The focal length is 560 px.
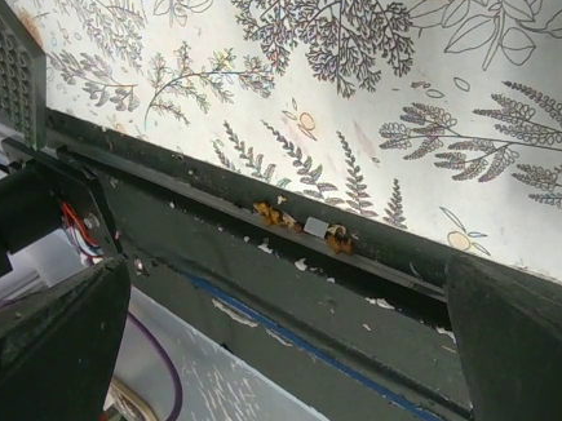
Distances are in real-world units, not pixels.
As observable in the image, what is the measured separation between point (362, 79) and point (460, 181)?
0.047m

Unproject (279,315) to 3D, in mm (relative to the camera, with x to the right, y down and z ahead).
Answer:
(-1, 60, 321)

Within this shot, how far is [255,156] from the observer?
0.258 meters

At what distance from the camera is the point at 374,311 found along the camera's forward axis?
9.87 inches

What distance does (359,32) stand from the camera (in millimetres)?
178

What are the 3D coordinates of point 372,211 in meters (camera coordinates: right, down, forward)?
(0.036, 0.000, 0.218)

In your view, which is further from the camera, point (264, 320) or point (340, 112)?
point (264, 320)

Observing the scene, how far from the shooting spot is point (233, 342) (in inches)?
15.31

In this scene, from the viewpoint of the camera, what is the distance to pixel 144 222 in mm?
403

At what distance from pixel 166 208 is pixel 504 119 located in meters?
0.247

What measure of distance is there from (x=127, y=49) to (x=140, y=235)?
0.544 feet

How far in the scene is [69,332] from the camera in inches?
4.37

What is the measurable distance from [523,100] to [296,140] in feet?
0.327

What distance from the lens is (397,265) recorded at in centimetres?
25.4

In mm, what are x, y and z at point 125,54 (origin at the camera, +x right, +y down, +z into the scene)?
(-83, -83, 298)

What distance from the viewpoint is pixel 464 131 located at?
169 millimetres

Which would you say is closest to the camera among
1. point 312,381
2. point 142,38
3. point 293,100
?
point 293,100

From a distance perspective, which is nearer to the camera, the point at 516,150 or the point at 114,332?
the point at 114,332

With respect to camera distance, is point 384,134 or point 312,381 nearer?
point 384,134

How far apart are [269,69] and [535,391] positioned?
160 millimetres

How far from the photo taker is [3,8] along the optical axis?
1.257 ft

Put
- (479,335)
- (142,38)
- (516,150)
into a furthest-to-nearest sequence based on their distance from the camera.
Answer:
(142,38), (516,150), (479,335)

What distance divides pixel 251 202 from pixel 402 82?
0.156m
